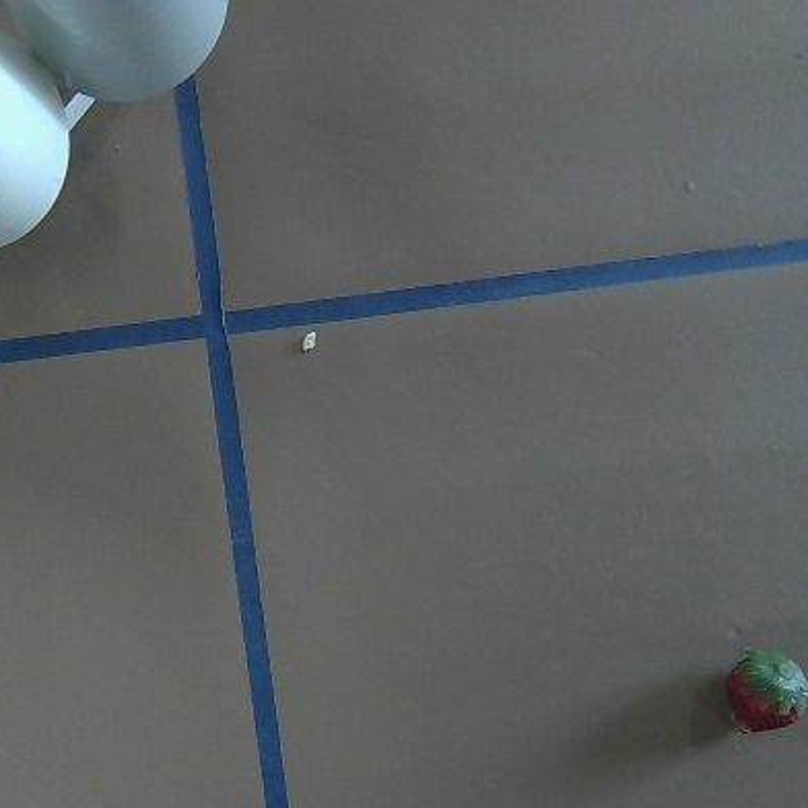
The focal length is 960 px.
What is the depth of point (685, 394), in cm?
40.8
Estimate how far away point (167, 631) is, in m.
0.414
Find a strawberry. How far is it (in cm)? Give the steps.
Position in the image: (767, 685)
Edge pixels: (763, 652), (776, 729)
Apparent size = √((776 - 763)² + (729 - 652)²) = 78 px
Physical size ≈ 3.1 cm
Distance = focal length × physical size / apparent size = 960 × 3.1 / 78 = 38.2 cm
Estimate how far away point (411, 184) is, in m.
0.404
